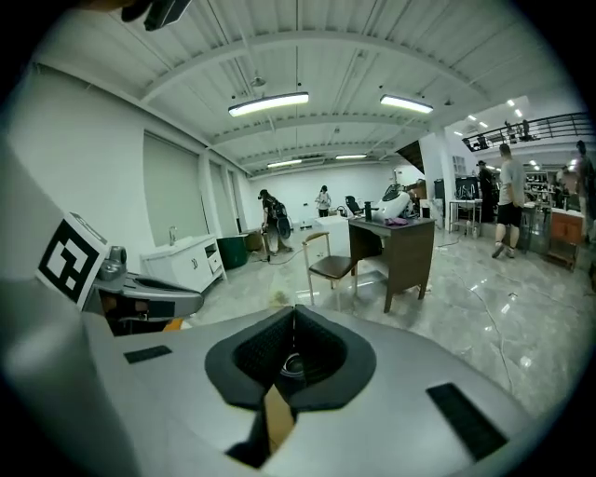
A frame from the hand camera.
camera-to-spot at pixel [236, 260] distance: 2.62 meters
the spot at pixel [198, 148] depth value: 2.35 meters
range to the spot at pixel [398, 209]: 1.04 meters
camera range to the spot at pixel [202, 129]: 2.10 meters
estimated depth of the spot at pixel [293, 170]: 4.70 meters
depth at the spot at pixel [199, 291]: 1.50 meters
